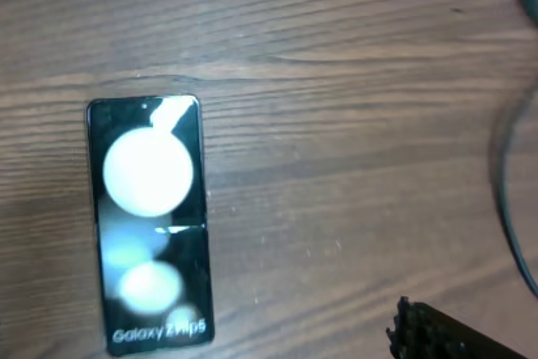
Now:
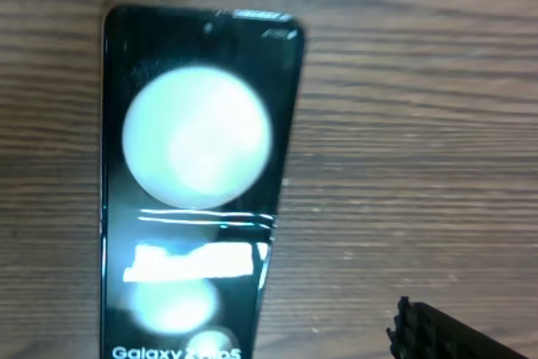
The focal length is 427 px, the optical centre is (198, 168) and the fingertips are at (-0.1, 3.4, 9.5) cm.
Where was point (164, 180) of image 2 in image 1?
[132, 200]
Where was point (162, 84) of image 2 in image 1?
[122, 140]
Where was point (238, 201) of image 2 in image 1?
[180, 209]
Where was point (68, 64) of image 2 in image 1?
[67, 139]
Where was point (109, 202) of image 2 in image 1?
[99, 221]
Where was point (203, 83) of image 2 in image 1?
[145, 137]
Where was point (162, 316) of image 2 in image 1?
[144, 300]
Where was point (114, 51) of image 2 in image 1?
[94, 126]
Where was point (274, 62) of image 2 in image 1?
[184, 120]
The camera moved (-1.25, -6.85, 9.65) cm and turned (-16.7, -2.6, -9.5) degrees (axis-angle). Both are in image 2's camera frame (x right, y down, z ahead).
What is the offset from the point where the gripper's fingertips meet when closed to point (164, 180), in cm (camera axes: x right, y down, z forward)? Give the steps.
Same point in image 1: (132, 200)
Lens distortion: small
Without the rotation = (132, 200) rotated by (16.7, 2.6, 9.5) degrees = (156, 65)
Disparity in y = 65 - 180 = -115 px
Pixels from centre = 65 - 168 = -103 px
Depth = (focal length × move down - pixels from centre × move ahead) / disparity = (427 × (-6.85) - (-103) × 9.65) / (-115) = (-2924.95 - (-993.95)) / (-115) = -1931 / (-115) = 16.8 cm
Right of the camera = (x - centre x) × depth / focal length = (164 - 198) × 16.8 / 427 = -1.3 cm
Down from the camera = (y - centre y) × depth / focal length = (180 - 168) × 16.8 / 427 = 0.5 cm
From the fingertips = (right, down, depth) - fingertips = (-1.3, 0.5, 16.8) - (-0.1, 3.4, 9.5) = (-1.2, -2.9, 7.3) cm
Would the fingertips close on that exact spot? no
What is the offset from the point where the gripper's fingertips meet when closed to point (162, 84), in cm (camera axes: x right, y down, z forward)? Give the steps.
Same point in image 1: (122, 140)
Lens distortion: small
Without the rotation = (122, 140) rotated by (16.7, 2.6, 9.5) degrees = (154, -2)
Disparity in y = -2 - 84 = -86 px
Pixels from centre = -2 - 168 = -170 px
Depth = (focal length × move down - pixels from centre × move ahead) / disparity = (427 × (-6.85) - (-170) × 9.65) / (-86) = (-2924.95 - (-1640.5)) / (-86) = -1284.45 / (-86) = 14.9 cm
Right of the camera = (x - centre x) × depth / focal length = (162 - 198) × 14.9 / 427 = -1.3 cm
Down from the camera = (y - centre y) × depth / focal length = (84 - 168) × 14.9 / 427 = -2.9 cm
From the fingertips = (right, down, depth) - fingertips = (-1.3, -2.9, 14.9) - (-0.1, 3.4, 9.5) = (-1.2, -6.3, 5.4) cm
Would the fingertips close on that exact spot? no
